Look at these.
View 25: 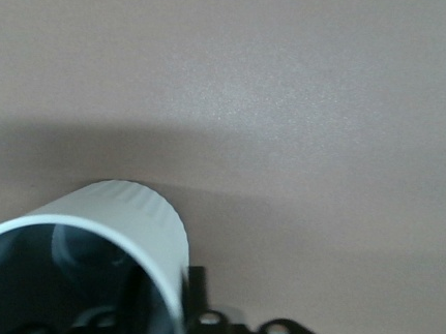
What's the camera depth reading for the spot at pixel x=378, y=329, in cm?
23.0 cm.

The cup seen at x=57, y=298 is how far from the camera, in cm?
19.9 cm.

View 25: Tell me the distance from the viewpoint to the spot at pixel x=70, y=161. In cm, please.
20.4 cm.

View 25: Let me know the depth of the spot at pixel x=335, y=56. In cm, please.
21.1 cm.

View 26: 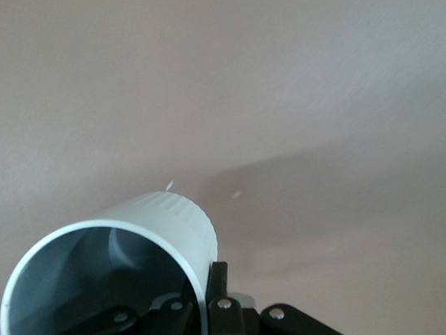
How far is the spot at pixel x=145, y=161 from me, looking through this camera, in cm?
29.5 cm.

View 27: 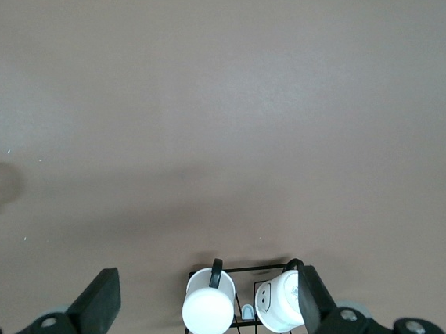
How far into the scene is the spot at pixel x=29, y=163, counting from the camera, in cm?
62.5 cm.

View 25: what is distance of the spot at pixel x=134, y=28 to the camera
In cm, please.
19.9 cm.

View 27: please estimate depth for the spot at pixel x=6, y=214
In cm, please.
64.2 cm.

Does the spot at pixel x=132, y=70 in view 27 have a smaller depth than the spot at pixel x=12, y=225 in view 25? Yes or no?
No.

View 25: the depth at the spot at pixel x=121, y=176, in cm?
20.7 cm.

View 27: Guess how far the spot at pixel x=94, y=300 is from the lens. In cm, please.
12.3 cm.

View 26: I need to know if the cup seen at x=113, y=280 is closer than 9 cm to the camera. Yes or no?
No.

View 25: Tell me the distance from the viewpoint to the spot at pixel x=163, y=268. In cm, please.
13.2 cm.

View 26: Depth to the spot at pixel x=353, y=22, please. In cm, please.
26.7 cm.

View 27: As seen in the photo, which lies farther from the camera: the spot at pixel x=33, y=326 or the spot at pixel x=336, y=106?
The spot at pixel x=336, y=106.

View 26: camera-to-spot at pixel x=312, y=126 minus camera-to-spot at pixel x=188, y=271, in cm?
15.3 cm.

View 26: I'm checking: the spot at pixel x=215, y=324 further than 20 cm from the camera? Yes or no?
No.

